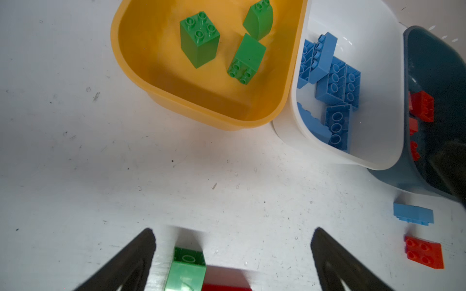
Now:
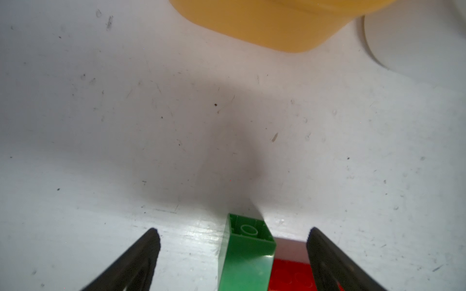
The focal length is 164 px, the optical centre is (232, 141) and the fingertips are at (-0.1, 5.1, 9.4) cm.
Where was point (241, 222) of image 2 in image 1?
[183, 253]
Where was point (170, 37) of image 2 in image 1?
[143, 111]
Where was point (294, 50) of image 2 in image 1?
[230, 129]
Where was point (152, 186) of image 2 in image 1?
[111, 225]
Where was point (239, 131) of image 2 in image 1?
[188, 181]
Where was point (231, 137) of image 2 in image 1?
[182, 185]
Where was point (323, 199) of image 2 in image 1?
[247, 233]
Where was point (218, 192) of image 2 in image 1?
[168, 229]
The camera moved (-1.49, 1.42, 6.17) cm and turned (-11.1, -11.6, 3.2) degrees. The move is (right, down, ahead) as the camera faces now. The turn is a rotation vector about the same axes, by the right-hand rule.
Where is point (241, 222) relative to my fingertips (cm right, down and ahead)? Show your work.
Same point in image 1: (183, 253)
Lens distortion: small
Corrected for the turn = (183, 253) rotated by (11.1, 11.6, -3.2) degrees = (225, 210)
Shift in x = 225 - 241 = -16 px
Pixels from centre = 225 - 232 = -7 px
Depth = (focal length · move right - pixels from centre · move ahead) / shift = (164 · (-1.49) - (-7) · 6.17) / (-16) = (-244.36 - (-43.19)) / (-16) = -201.17 / (-16) = 12.6 cm
Right of the camera ≈ 0.7 cm
Down from the camera ≈ 5.8 cm
Offset = (right, down, depth) - fingertips = (0.7, 5.8, 12.6) - (-0.1, 5.1, 9.4) = (0.8, 0.7, 3.2) cm
Would the fingertips close on that exact spot? no
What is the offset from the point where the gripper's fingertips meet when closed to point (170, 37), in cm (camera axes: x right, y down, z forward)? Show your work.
Same point in image 1: (143, 111)
Lens distortion: small, but non-square pixels can throw off triangulation
Depth ≈ 13.2 cm
Right of the camera ≈ -4.9 cm
Down from the camera ≈ -7.9 cm
Offset = (right, down, depth) - fingertips = (-4.9, -7.9, 13.2) - (-0.1, 5.1, 9.4) = (-4.8, -13.0, 3.8) cm
Would the fingertips close on that exact spot? no
